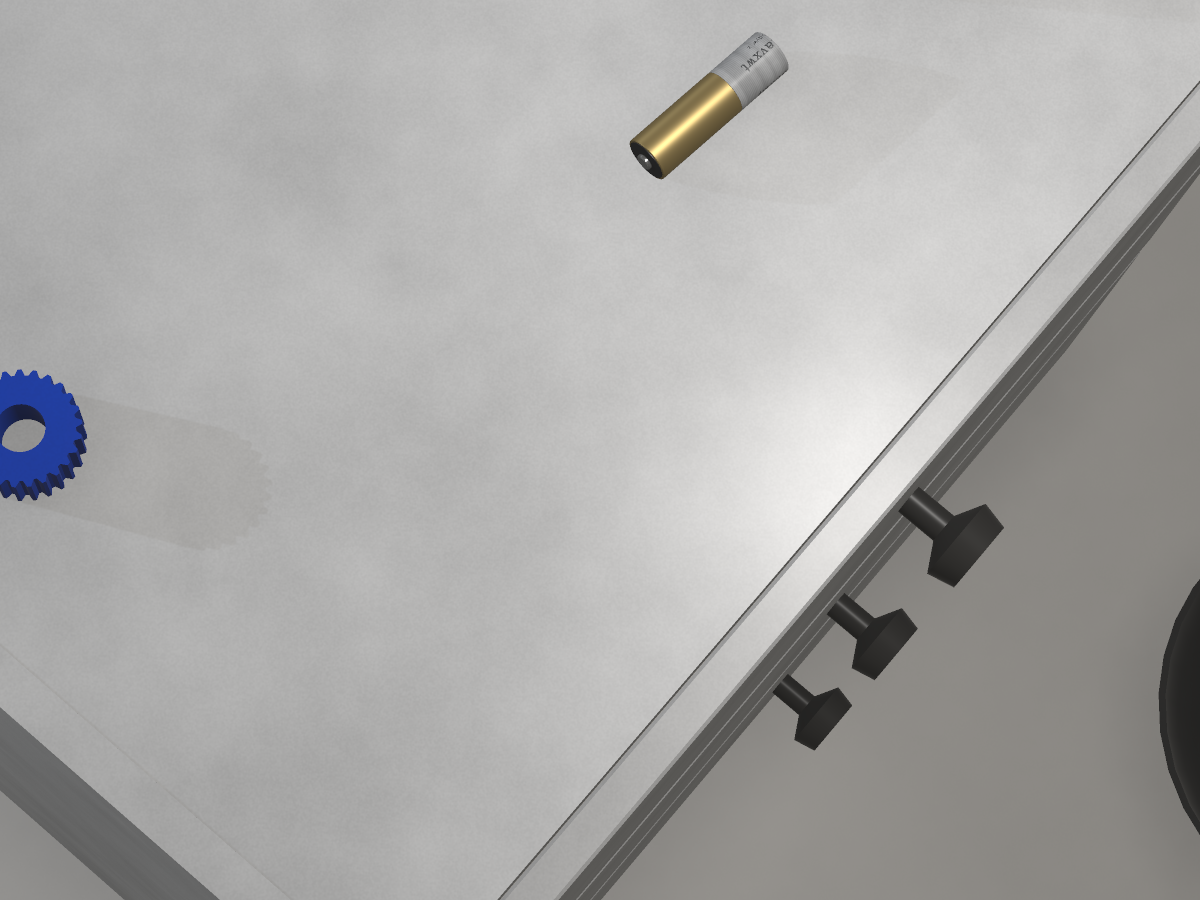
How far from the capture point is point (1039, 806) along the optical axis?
1.32 meters

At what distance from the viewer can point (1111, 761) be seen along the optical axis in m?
1.33

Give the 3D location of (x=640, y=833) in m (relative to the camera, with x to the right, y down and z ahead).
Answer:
(0.014, 0.133, 1.067)

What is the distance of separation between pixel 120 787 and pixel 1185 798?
0.59 metres

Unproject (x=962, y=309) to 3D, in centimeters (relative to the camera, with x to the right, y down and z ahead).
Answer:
(10.3, -4.0, 87.4)

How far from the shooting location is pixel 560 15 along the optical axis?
88.8 cm

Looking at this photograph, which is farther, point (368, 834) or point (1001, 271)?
point (1001, 271)

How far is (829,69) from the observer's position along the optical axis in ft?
2.92

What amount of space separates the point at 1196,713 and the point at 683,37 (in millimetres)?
541

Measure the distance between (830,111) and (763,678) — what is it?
20.3 cm

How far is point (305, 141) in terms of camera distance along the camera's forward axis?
2.863 ft

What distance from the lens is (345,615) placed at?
2.750 ft

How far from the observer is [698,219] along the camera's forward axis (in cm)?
87.5

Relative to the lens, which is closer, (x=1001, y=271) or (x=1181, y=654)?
(x=1001, y=271)

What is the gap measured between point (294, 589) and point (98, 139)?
0.465 ft

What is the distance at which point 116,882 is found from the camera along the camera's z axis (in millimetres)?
1200

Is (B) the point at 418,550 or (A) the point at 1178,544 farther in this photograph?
(A) the point at 1178,544
